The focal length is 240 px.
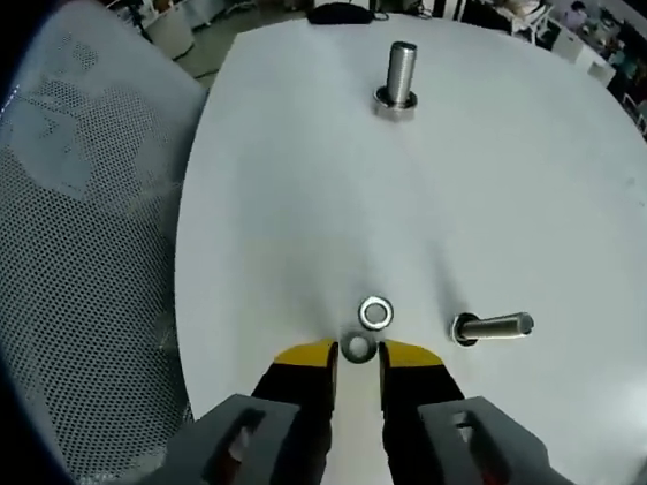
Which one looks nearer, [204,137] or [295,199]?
[295,199]

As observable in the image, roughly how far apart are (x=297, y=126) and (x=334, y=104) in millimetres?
42

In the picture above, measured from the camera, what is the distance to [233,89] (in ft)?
0.740

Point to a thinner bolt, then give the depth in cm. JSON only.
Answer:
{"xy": [491, 327], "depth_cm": 8.3}

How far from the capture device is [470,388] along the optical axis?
0.350ft

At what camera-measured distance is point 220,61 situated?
1.783 m

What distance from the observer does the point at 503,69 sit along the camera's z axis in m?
0.219

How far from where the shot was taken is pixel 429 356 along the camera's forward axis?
0.084m

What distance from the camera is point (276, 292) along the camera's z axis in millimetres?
141

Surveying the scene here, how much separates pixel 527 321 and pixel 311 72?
284 mm

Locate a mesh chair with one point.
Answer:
(76, 247)

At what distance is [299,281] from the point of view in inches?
5.57

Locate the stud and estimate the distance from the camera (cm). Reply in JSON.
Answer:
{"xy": [400, 77], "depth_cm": 14.3}

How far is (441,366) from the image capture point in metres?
0.076

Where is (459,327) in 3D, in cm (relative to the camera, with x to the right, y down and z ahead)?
(7.3, 4.8, 11.3)

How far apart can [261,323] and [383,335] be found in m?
0.070

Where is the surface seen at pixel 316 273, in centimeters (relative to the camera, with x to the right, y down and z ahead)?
(-0.4, 1.8, 14.2)

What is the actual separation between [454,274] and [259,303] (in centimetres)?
11.9

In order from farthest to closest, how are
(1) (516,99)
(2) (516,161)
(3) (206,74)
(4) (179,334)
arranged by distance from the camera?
(3) (206,74) > (1) (516,99) > (2) (516,161) > (4) (179,334)

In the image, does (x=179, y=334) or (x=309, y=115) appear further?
(x=309, y=115)
